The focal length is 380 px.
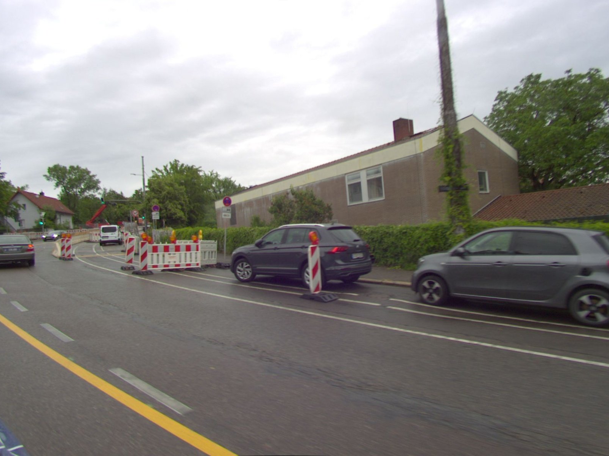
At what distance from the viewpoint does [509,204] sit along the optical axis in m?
23.9

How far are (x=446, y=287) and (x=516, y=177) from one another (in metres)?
24.3

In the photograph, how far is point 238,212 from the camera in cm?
3841

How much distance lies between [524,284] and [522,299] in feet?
0.92

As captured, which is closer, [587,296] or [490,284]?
[587,296]

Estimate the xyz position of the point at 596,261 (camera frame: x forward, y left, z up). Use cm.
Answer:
(609, -449, -49)

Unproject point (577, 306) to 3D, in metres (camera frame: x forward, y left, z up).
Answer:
(6.23, -4.30, -1.20)

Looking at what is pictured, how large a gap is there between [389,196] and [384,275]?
12512 mm

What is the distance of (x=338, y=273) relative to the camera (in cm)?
907

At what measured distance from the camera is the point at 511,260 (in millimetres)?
6725

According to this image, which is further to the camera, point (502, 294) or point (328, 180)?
point (328, 180)

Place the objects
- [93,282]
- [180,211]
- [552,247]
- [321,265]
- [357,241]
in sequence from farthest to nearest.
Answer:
[180,211] → [93,282] → [357,241] → [321,265] → [552,247]

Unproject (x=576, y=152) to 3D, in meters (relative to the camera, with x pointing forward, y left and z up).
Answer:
(27.39, -18.85, 5.13)

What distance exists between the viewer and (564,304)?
6.27m

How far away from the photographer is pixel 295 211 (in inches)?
642

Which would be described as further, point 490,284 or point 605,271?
point 490,284

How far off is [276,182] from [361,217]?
572 inches

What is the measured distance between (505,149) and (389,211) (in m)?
10.6

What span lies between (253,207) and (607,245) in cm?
3141

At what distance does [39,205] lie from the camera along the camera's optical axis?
65883mm

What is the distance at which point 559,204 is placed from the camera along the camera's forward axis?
833 inches

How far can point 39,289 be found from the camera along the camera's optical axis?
33.0ft

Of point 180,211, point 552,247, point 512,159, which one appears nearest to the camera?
point 552,247
